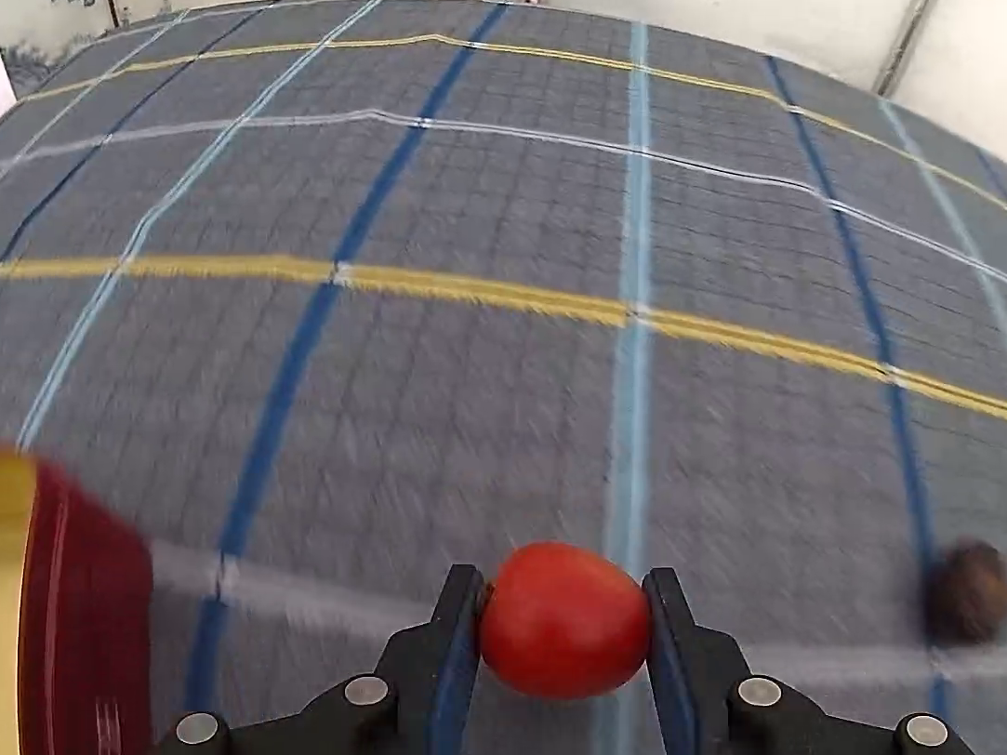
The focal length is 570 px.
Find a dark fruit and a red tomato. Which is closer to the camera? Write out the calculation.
Dark fruit: at (967, 599), depth ≈ 13.1 cm
Red tomato: at (564, 624), depth ≈ 9.4 cm
Compare the depths: 9.4 < 13.1
Closer to the camera: red tomato
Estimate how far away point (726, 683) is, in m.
0.076
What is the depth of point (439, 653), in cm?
8.1
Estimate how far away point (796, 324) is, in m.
0.200
